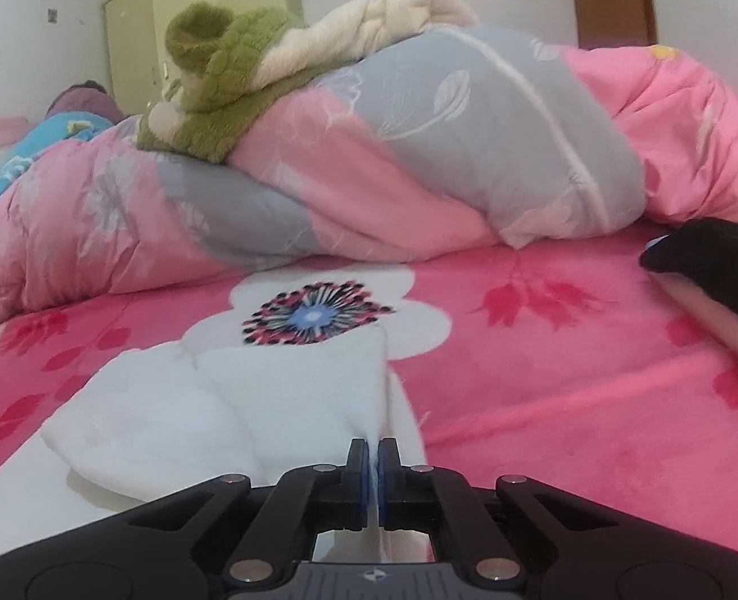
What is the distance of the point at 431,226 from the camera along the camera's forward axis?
1.435ft

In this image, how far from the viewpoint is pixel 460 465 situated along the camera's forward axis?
0.664 feet

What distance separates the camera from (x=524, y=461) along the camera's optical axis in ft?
0.652

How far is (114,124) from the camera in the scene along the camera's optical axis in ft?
3.451

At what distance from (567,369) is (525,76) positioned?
0.988 feet

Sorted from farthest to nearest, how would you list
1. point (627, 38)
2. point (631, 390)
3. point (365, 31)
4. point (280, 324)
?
point (627, 38), point (365, 31), point (280, 324), point (631, 390)

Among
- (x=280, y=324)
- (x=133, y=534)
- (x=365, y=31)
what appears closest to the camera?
(x=133, y=534)

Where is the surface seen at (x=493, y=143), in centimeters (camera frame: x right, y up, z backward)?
(12.2, 15.8, -38.9)

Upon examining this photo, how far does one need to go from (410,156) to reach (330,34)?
7.18 inches

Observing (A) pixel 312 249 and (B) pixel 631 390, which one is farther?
(A) pixel 312 249

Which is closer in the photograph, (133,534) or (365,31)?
(133,534)

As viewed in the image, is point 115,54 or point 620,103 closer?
point 620,103

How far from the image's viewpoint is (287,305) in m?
0.413

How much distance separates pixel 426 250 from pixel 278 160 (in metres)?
0.184

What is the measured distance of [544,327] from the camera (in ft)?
1.059

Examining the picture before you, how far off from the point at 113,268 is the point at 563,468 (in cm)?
51.7

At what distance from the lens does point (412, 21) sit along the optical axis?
425mm

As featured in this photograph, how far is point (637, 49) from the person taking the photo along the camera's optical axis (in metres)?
0.406

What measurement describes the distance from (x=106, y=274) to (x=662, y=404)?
588 millimetres

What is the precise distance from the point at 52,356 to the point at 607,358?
1.813 ft

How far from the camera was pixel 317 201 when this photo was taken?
0.424 metres

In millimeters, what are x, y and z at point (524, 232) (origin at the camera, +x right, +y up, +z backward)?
(171, 77, -444)

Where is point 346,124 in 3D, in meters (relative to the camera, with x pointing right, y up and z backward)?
(-0.022, 0.170, -0.386)
